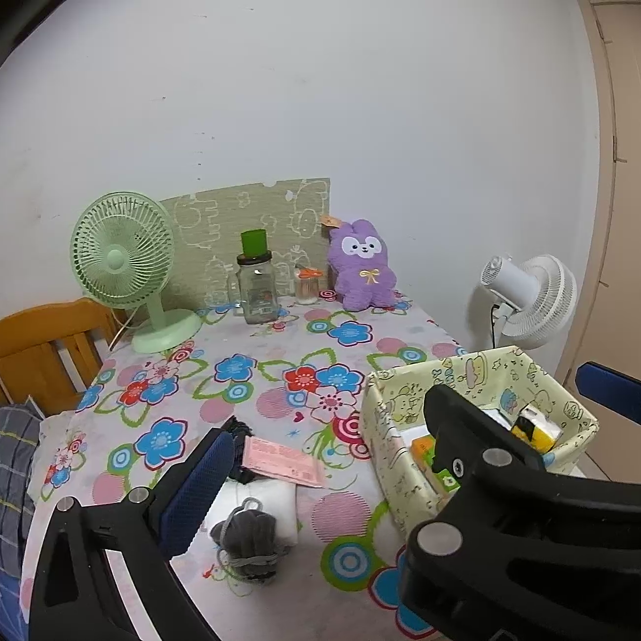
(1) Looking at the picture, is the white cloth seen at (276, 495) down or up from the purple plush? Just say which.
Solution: down
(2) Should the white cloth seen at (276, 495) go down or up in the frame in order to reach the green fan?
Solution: up
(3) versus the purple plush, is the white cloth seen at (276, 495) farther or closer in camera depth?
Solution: closer
